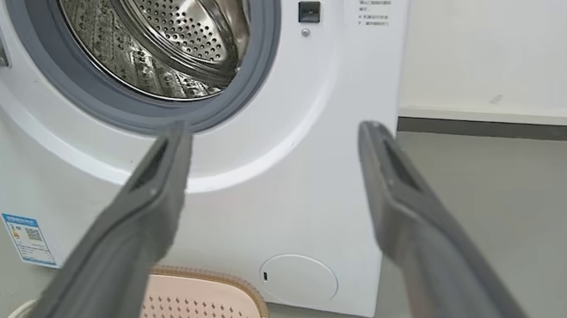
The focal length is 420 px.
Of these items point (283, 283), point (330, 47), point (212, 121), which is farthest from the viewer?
point (283, 283)

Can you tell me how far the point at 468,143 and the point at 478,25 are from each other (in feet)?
0.959

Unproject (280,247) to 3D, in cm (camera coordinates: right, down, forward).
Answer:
(-0.7, 12.1, 60.4)

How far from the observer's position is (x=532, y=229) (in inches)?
32.71

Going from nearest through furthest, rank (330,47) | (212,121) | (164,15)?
1. (330,47)
2. (212,121)
3. (164,15)

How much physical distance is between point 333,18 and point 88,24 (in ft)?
1.810

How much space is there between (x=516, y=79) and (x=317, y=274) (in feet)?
2.340

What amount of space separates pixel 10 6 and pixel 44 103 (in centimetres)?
13.5

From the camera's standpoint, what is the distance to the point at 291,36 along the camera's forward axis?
1.469ft

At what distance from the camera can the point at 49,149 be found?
0.581 meters

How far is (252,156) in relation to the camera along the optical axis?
54.3 cm

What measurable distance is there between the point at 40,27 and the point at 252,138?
12.06 inches

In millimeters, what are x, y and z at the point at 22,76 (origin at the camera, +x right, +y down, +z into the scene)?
(-351, -109, 543)

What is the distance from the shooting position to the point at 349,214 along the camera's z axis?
21.66 inches

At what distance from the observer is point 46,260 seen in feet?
2.385

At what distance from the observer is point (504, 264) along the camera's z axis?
2.500 feet

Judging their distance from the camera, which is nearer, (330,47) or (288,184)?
(330,47)

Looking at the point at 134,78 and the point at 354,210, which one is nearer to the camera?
the point at 354,210

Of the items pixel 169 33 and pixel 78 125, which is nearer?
pixel 78 125

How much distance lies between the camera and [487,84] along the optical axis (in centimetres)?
101.4

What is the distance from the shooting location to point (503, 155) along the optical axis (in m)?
1.027

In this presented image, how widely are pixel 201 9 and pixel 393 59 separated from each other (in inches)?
20.97

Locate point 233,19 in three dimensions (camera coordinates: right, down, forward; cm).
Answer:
(-10.3, -28.2, 82.9)
